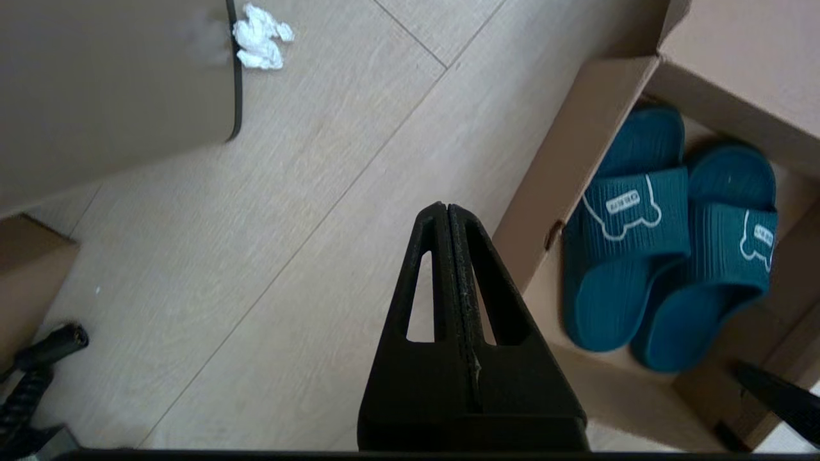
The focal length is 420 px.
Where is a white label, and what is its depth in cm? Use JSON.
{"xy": [624, 200], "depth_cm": 41.1}
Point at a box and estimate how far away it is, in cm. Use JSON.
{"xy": [38, 253], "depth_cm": 40.4}
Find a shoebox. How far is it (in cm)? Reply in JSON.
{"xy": [733, 69], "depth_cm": 31.8}
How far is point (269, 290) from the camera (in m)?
0.50
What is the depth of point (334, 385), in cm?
54.6
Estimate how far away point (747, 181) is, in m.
0.44
